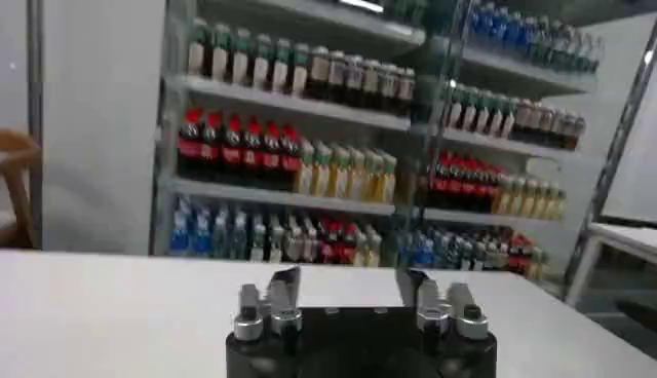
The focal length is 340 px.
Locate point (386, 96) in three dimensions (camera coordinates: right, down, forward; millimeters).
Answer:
(227, -388, 1351)

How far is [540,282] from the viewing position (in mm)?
1781

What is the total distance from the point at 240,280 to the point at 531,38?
161.9 centimetres

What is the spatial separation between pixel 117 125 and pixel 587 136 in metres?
2.741

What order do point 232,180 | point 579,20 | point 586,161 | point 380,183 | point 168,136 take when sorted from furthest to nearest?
point 586,161 > point 579,20 > point 380,183 > point 232,180 > point 168,136

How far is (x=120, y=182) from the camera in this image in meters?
1.674

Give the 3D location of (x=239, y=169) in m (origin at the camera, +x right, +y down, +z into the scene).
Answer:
(-0.338, -0.087, 1.274)

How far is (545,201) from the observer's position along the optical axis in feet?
5.606

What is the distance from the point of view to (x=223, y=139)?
48.28 inches

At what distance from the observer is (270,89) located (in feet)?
4.074

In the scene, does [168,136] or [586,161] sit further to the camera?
[586,161]

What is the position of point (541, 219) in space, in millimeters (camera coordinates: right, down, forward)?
(1083, 133, 1718)

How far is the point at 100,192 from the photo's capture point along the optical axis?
1.670 m

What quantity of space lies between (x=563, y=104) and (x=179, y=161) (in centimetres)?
219.3

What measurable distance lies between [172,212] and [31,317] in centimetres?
100.9

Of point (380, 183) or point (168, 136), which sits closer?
point (168, 136)

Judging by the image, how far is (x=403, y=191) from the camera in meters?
1.403

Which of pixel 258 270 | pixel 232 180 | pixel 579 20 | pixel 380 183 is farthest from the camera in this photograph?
pixel 579 20

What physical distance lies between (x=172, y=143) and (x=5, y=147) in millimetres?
678

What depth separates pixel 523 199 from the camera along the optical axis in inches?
65.47

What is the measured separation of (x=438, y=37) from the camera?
1259mm

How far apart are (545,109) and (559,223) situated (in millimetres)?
612

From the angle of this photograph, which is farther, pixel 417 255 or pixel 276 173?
pixel 417 255
